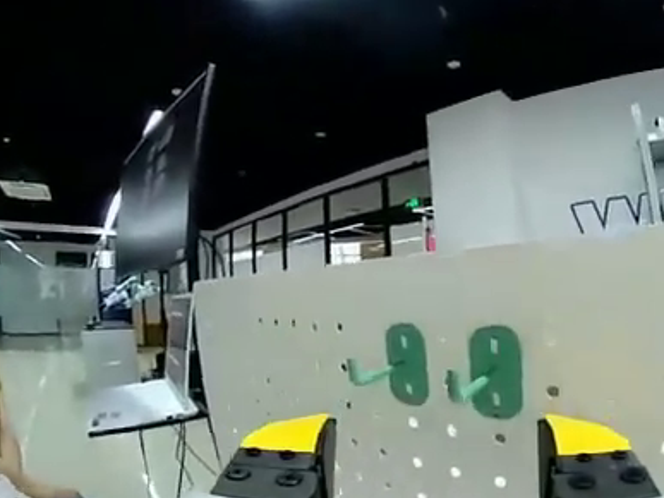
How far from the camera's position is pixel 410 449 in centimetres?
17.7

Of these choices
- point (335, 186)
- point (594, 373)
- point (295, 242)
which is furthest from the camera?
point (295, 242)

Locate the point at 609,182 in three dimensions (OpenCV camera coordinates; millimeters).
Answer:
(1863, -473, 1916)

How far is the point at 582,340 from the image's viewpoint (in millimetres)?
113

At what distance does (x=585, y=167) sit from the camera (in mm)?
2053

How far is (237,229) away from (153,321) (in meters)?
2.21

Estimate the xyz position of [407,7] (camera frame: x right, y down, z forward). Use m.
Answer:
(0.370, -1.498, 1.863)

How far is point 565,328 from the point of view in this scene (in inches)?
4.68

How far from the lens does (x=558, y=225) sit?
7.242ft

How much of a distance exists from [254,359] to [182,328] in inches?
21.89

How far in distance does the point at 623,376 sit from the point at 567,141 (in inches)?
107.46

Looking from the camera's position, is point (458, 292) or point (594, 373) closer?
point (594, 373)

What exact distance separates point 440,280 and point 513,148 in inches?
107.77

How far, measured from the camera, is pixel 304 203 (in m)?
4.97

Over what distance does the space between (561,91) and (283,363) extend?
2.90 metres

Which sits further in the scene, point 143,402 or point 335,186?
point 335,186

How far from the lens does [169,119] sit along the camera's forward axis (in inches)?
28.94

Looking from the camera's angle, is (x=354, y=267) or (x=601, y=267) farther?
(x=354, y=267)

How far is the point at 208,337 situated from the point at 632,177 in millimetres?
2604

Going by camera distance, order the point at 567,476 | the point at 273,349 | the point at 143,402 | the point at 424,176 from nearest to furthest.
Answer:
the point at 567,476 → the point at 273,349 → the point at 143,402 → the point at 424,176

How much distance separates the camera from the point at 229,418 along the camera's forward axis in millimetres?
374

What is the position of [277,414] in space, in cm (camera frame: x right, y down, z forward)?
(-5.3, 13.8, 28.6)

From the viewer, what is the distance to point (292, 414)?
0.875ft
